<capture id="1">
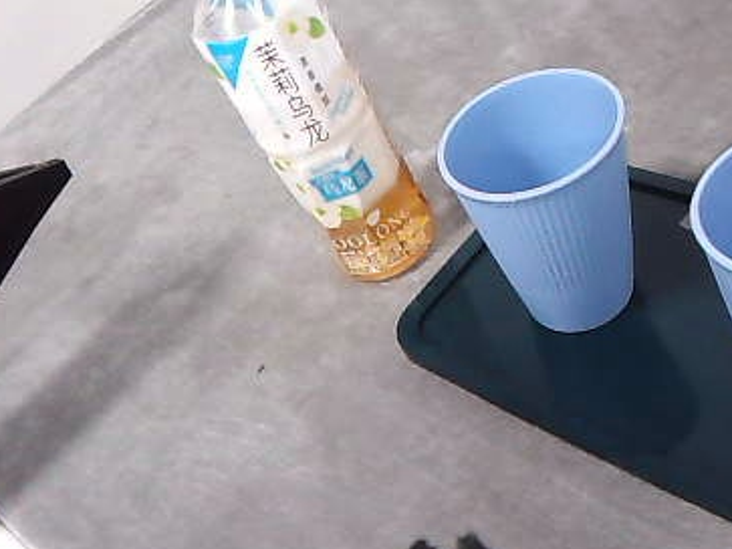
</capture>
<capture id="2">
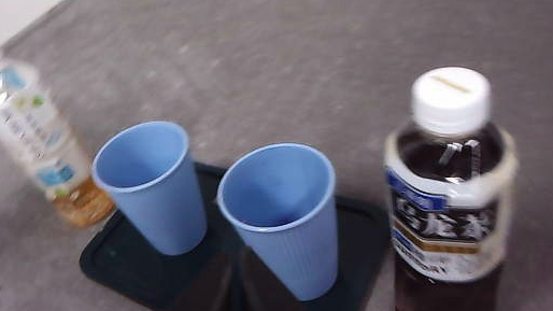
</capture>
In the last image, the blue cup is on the left.
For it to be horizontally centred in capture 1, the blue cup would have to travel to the left.
